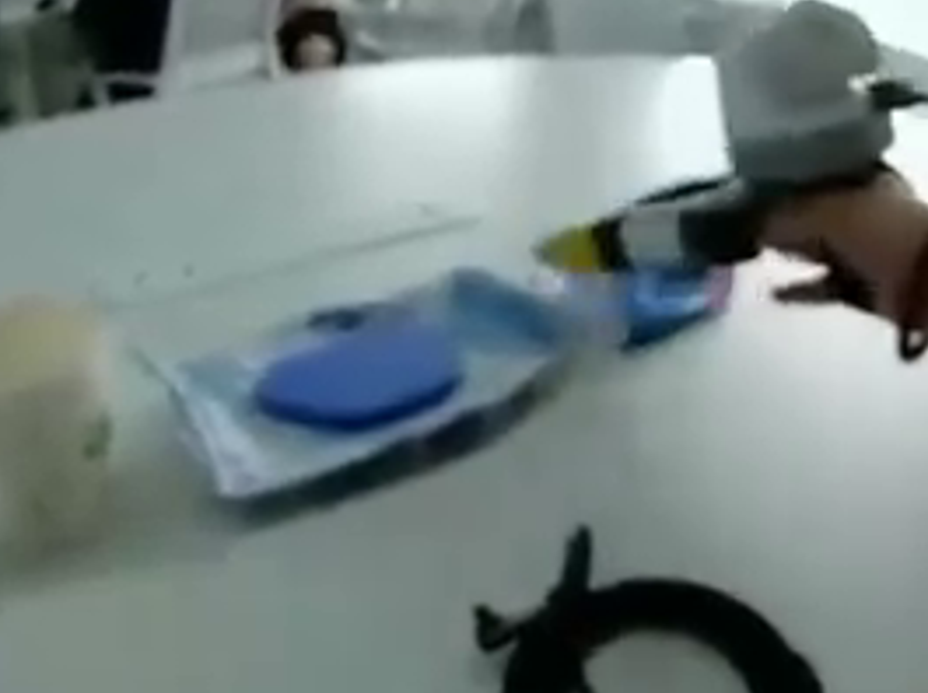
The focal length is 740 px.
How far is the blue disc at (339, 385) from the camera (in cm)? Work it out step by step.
Physical span ≈ 10.4 cm
Opposite edges: (263, 411), (456, 347)
Span in the image = √((456 - 263)² + (411 - 347)²) = 203 px
Depth = focal length × physical span / span in the image = 740 × 10.4 / 203 = 37.9 cm
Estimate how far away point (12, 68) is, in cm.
229.1
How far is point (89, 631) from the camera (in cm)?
24.2
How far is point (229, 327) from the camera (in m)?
0.415
